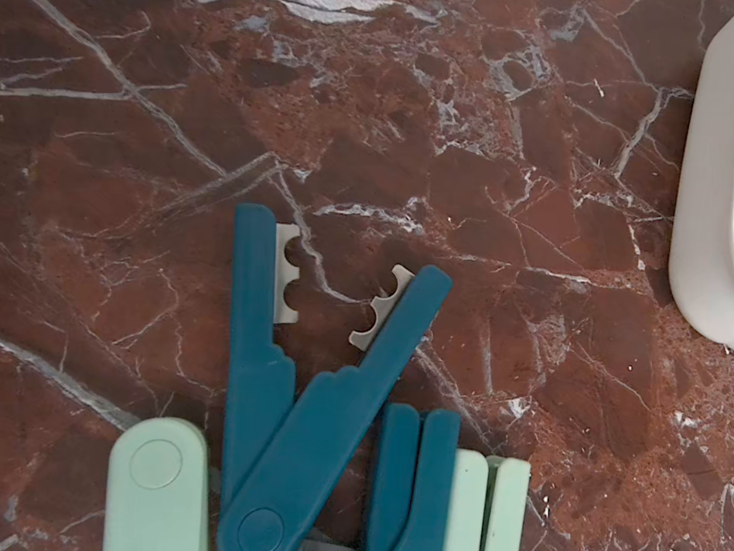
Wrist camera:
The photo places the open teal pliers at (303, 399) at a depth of 8.7 in.
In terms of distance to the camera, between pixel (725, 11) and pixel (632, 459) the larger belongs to pixel (725, 11).
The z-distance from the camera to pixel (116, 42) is 10.7 in.
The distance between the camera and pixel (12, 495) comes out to 8.7 in.
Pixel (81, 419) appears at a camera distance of 9.1 in.
